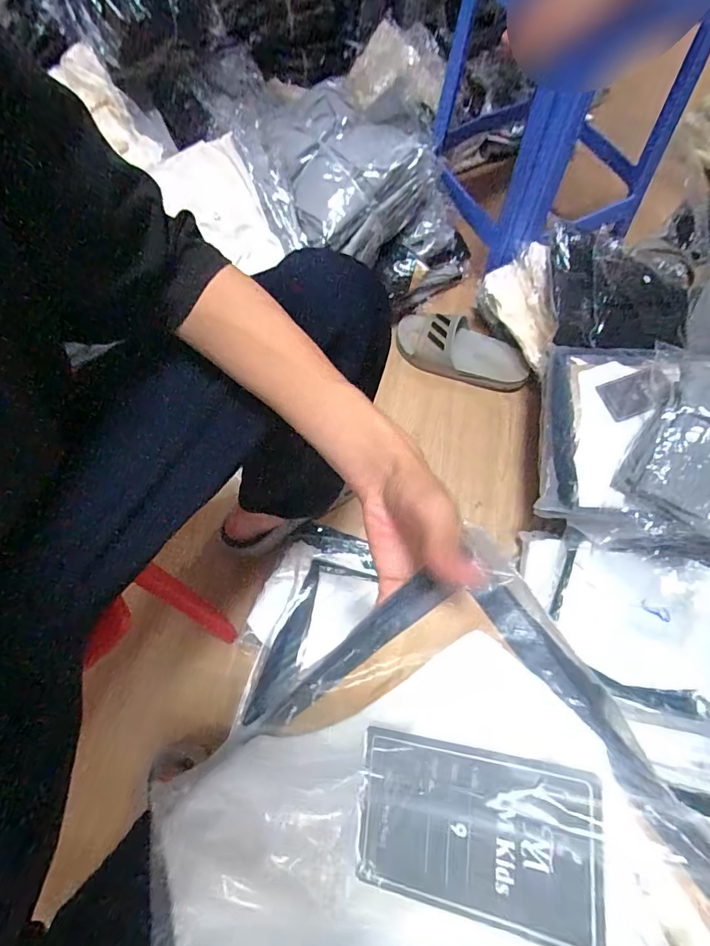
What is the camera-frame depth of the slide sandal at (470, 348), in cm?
90.9
